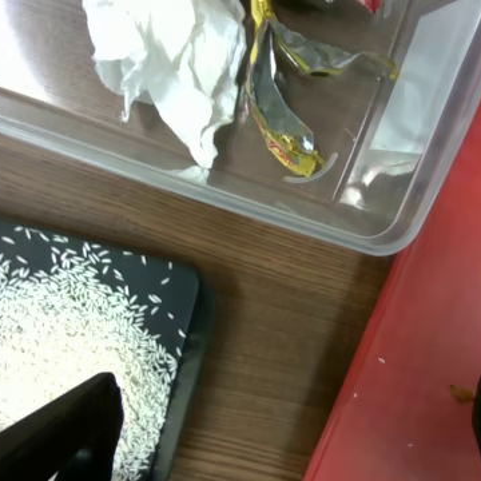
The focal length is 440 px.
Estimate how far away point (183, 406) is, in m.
0.28
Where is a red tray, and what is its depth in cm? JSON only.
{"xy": [474, 315], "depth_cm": 32.3}
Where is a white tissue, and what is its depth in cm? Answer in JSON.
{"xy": [169, 42], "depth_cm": 22.2}
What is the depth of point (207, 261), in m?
0.28
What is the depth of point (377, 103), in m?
0.28
